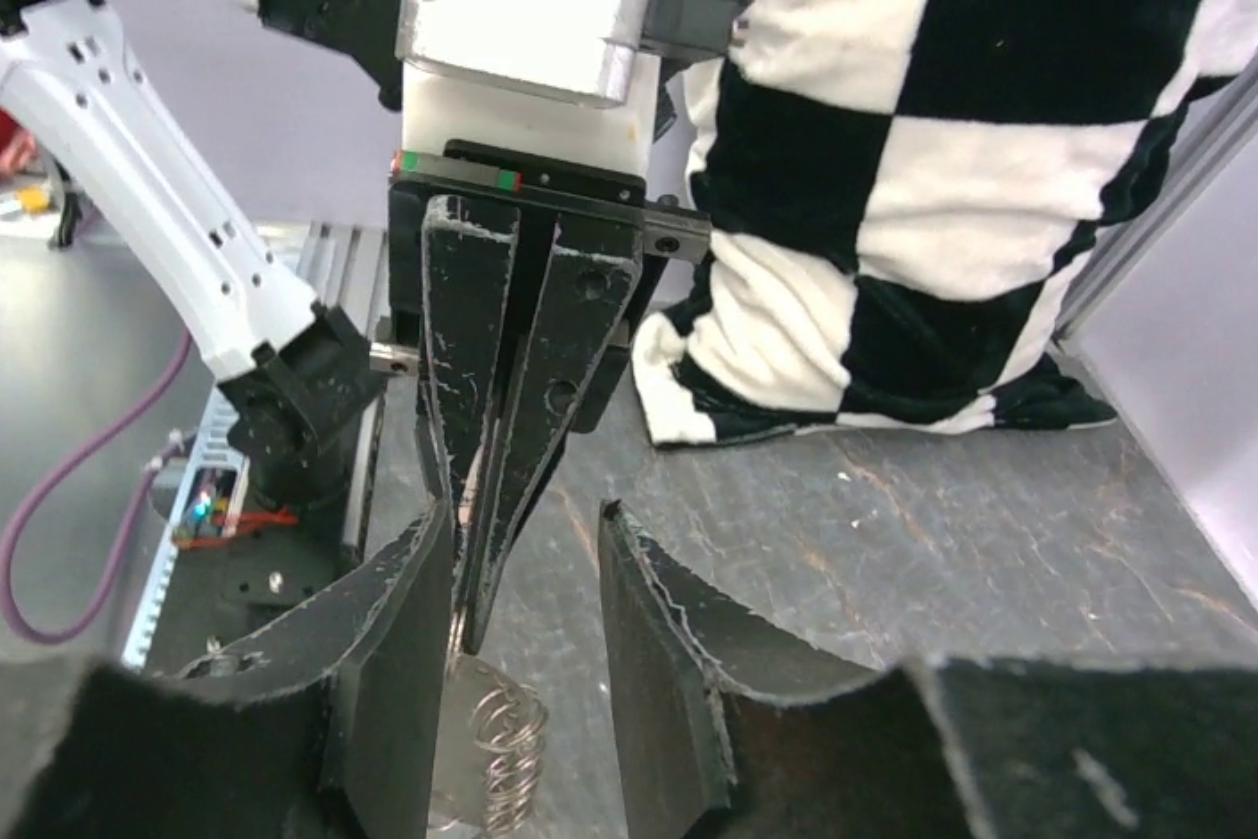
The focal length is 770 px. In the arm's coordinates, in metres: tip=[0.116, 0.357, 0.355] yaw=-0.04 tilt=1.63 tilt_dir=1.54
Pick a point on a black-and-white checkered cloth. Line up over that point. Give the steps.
Black-and-white checkered cloth: at (939, 132)
Going straight down, the gripper lands at: (475, 724)
Error right in the picture: about 0.261 m
Error up in the picture: about 0.360 m
Picture right, in the arm's axes = (cos(yaw), sin(yaw)) = (cos(-0.04), sin(-0.04)) = (0.999, -0.040)
Picture up, in the arm's axes = (-sin(yaw), cos(yaw)) = (0.040, 0.999)
Move = error right * picture right + error up * picture up = 0.261 * (0.999, -0.040) + 0.360 * (0.040, 0.999) = (0.275, 0.349) m
Goal = tip + move = (0.116, 0.357) + (0.275, 0.349) = (0.391, 0.706) m
Length of the move = sqrt(0.275^2 + 0.349^2) = 0.444 m
Lined up already (within 0.02 m)? 0.444 >= 0.02, so no
